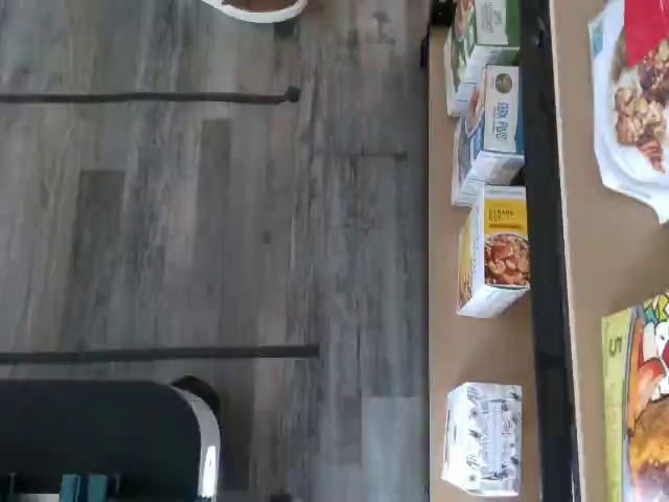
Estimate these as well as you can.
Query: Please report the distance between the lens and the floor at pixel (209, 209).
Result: 109 cm
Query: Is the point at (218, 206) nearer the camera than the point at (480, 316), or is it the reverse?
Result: The point at (480, 316)
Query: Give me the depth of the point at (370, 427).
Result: 99 cm
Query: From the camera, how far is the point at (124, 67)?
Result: 116 cm
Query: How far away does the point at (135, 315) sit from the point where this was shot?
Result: 105 cm
